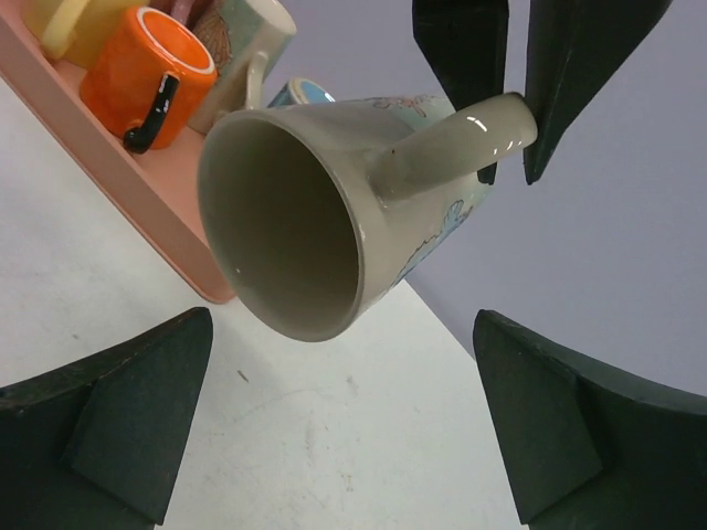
From the camera's view, is the claim 'the cream mug near (325, 199) is not right of the black handle' mistaken?
[a] yes
[b] no
a
If the photo were rotated 180 degrees, which side of the orange mug near (152, 72) would the cream mug near (325, 199) be on, left or right?
[a] left
[b] right
a
If both were the same real size, which would look bigger in the photo: the orange mug near (152, 72) or the cream mug near (325, 199)?
[a] the cream mug
[b] the orange mug
a
Sweeping your eyes across from the right edge, would the black handle be seen after or before the midpoint?
[a] before
[b] after
b
